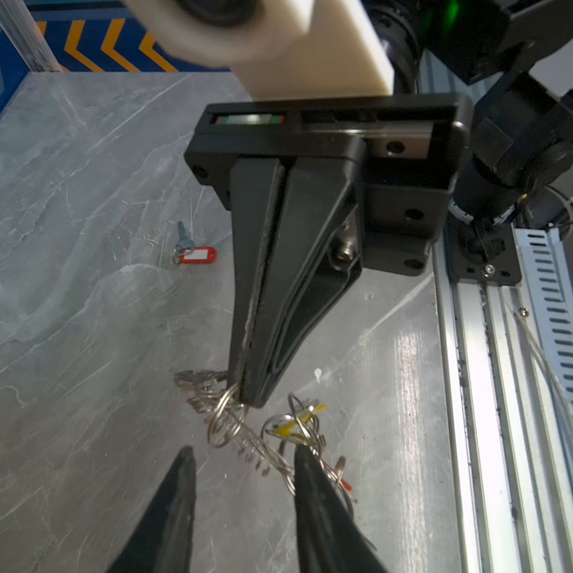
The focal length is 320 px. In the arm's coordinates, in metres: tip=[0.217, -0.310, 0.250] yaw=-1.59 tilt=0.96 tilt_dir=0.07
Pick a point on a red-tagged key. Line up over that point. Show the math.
Red-tagged key: pixel (204, 255)
Spot straight below the gripper: (272, 463)
Offset right in the image: about -0.074 m
Offset up in the image: about 0.217 m
Image right, in the arm's axes = (cos(yaw), sin(yaw)) = (cos(-1.59), sin(-1.59)) = (-0.019, -1.000)
Image up, in the arm's axes = (-sin(yaw), cos(yaw)) = (1.000, -0.019)
Move = offset right * image right + offset up * image up = -0.074 * (-0.019, -1.000) + 0.217 * (1.000, -0.019) = (0.218, 0.070) m
New position = tip + move = (0.217, -0.310) + (0.218, 0.070) = (0.435, -0.240) m
Length of the move = sqrt(0.218^2 + 0.070^2) = 0.229 m
Already lined up (within 0.02 m)? 0.229 >= 0.02, so no
